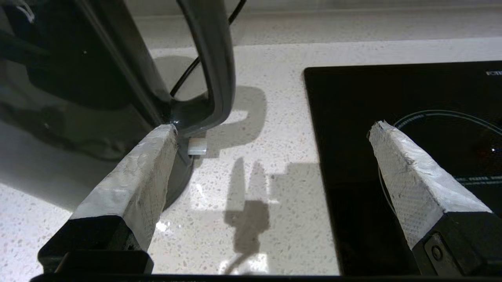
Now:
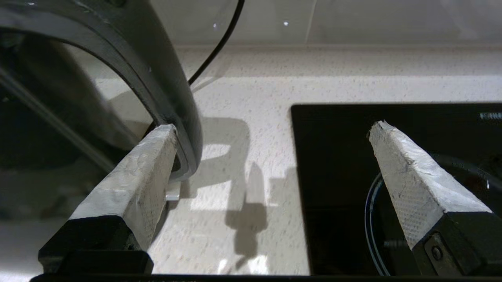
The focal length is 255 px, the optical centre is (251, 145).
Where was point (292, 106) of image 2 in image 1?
[305, 70]
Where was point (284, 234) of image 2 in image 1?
[304, 183]
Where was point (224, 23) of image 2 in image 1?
out of view
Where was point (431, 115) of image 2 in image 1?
[439, 75]
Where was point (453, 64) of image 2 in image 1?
[460, 26]
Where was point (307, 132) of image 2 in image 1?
[320, 93]
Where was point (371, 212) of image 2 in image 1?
hidden
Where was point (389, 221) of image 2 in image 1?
hidden
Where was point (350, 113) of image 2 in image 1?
[361, 75]
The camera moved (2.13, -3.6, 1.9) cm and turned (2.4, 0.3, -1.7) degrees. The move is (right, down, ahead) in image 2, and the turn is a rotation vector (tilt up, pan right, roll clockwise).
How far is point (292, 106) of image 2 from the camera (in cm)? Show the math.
In image 1: (305, 70)
Lens distortion: small
Corrected for the turn = (305, 70) rotated by (-2.4, -0.3, 1.7) degrees = (305, 83)
Parallax in y = 83 - 106 = -23 px
Pixels from centre = 83 - 145 = -62 px
Depth = (focal length × move down - pixels from centre × move ahead) / parallax = (255 × (-3.6) - (-62) × 1.9) / (-23) = (-918 - (-117.8)) / (-23) = -800.2 / (-23) = 34.8 cm
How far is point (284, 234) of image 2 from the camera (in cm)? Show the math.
In image 1: (304, 183)
Lens distortion: small
Corrected for the turn = (304, 183) rotated by (-2.4, -0.3, 1.7) degrees = (302, 195)
Parallax in y = 195 - 234 = -39 px
Pixels from centre = 195 - 145 = 50 px
Depth = (focal length × move down - pixels from centre × move ahead) / parallax = (255 × (-3.6) - 50 × 1.9) / (-39) = (-918 - 95) / (-39) = -1013 / (-39) = 26.0 cm
